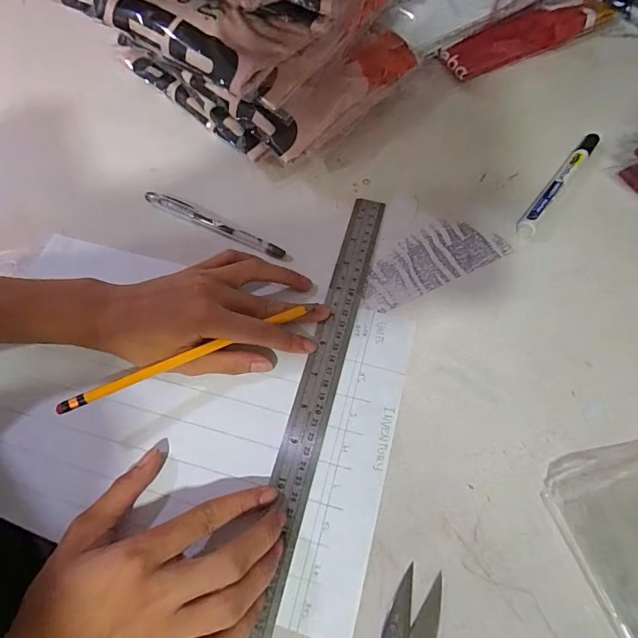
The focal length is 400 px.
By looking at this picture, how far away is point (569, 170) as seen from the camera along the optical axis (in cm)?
36.4

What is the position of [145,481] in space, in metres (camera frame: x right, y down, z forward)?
(-0.113, 0.106, 0.262)

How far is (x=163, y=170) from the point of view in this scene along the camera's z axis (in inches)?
15.80

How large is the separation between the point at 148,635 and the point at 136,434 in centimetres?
12.1

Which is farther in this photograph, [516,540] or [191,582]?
[516,540]

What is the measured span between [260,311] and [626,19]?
0.545 metres

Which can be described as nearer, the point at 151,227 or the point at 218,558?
the point at 218,558

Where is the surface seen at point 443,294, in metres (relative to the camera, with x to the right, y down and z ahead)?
(0.102, -0.020, 0.330)

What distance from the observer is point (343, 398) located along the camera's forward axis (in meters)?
0.293

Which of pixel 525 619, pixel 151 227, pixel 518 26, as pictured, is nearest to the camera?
pixel 525 619

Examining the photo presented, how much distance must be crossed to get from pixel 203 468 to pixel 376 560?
4.99 inches

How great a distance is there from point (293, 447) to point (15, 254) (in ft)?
0.995

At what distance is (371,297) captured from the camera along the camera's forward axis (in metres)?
0.329

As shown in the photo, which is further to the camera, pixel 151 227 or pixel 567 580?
pixel 151 227

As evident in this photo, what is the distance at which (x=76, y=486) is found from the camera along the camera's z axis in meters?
0.275

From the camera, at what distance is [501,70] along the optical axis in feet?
1.455

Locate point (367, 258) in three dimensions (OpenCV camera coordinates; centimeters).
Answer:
(4.2, -5.1, 34.5)

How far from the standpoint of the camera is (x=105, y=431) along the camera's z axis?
28.9 cm

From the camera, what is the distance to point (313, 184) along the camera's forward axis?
372mm

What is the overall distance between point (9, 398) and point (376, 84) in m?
0.414

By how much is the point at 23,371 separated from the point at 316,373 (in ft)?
0.740

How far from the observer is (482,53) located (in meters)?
0.439

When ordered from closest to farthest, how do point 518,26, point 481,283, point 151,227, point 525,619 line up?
point 525,619
point 481,283
point 151,227
point 518,26
